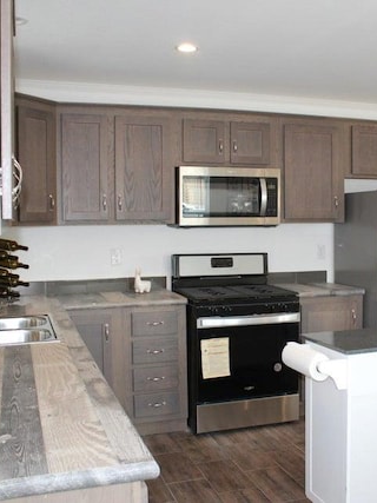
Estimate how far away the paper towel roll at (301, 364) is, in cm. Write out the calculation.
Opposite edges: (282, 351), (327, 375)
Real span ≈ 21.6 cm
Apparent span = √((327 − 282)² + (375 − 351)²) = 51 px
Focal length ≈ 630 px
Distance from the camera = focal length × real span / apparent span = 630 × 21.6 / 51 = 266.8 cm
